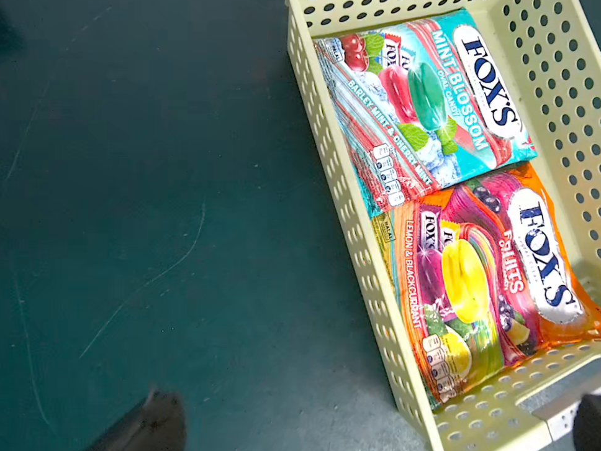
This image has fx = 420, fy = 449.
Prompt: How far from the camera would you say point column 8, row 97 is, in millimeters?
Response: 294 millimeters.

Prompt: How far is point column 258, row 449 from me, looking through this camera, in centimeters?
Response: 27.9 centimeters.

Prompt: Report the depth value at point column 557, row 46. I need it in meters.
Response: 0.280 meters.

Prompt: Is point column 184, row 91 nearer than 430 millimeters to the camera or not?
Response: Yes.

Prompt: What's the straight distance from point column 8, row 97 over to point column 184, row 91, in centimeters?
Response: 10.1 centimeters.

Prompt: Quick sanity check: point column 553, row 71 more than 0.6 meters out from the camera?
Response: No.

